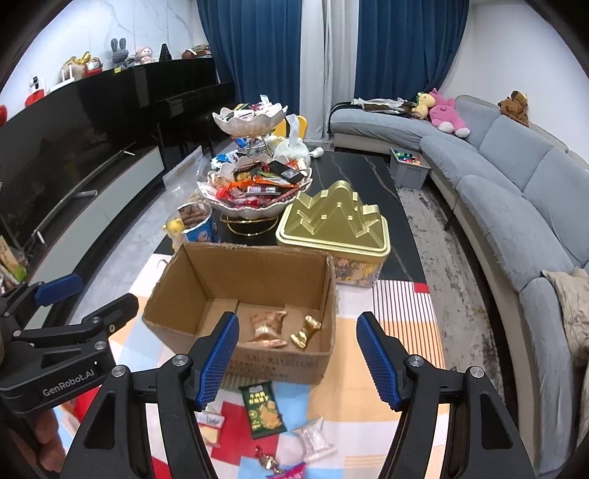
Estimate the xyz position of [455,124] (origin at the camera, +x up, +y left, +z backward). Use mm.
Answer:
(1177, -1433, -1441)

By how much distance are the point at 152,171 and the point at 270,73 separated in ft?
5.21

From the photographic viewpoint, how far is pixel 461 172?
3.125 feet

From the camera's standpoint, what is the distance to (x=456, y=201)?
3.420ft

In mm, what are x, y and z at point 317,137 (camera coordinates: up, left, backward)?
(1289, -220, -2278)

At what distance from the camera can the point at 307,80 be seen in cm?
185.6

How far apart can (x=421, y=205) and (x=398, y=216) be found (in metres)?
0.96

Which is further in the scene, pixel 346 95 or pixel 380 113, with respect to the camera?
pixel 346 95

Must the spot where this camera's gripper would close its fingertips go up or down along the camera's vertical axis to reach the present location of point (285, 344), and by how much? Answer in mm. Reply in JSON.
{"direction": "down", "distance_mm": 110}

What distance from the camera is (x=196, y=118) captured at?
154.5 centimetres

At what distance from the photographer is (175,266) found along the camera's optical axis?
30.9 centimetres

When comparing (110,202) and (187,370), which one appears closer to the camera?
(187,370)

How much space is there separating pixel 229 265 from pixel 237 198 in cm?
21.8

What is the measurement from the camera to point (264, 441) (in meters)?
0.25

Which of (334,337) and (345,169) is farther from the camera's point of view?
(345,169)

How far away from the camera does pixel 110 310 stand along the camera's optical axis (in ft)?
0.34

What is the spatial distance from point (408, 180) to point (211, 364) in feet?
5.69

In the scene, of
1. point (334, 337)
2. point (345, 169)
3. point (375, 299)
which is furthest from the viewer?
point (345, 169)

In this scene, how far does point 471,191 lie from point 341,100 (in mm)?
1870

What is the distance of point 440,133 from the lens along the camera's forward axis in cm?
143.9

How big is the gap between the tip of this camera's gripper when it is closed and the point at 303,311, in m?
0.28

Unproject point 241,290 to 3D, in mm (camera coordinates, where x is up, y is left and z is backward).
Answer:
(-65, 100, -390)

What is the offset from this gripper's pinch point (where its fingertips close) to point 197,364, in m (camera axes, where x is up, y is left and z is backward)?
(-0.007, 0.041, 0.053)

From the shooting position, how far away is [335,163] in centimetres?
86.6

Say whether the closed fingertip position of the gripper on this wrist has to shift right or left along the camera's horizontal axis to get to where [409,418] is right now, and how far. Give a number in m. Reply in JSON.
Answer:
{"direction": "right", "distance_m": 0.034}

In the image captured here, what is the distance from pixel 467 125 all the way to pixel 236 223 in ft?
7.35

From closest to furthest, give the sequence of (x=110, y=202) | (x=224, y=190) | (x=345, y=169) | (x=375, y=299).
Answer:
(x=375, y=299) < (x=224, y=190) < (x=345, y=169) < (x=110, y=202)
